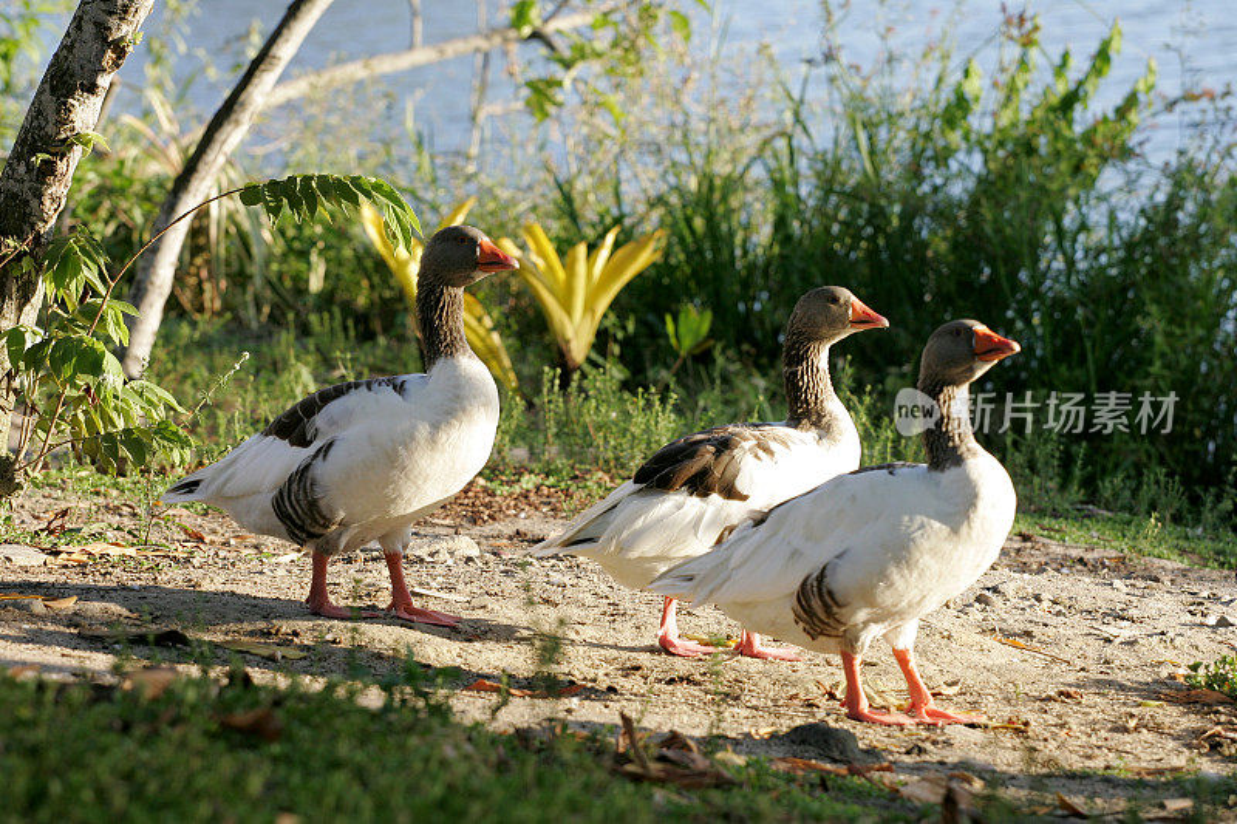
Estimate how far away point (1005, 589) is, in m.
11.906
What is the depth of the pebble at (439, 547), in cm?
1221.9
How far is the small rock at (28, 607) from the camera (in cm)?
878.1
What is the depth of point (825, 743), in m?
7.516
